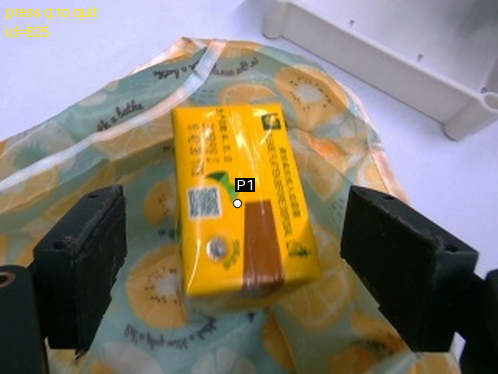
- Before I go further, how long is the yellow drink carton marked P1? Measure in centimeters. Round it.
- 6 cm.
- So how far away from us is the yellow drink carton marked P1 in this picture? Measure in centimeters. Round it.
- 10 cm.
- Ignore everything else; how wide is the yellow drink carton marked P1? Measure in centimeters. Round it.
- 4 cm.
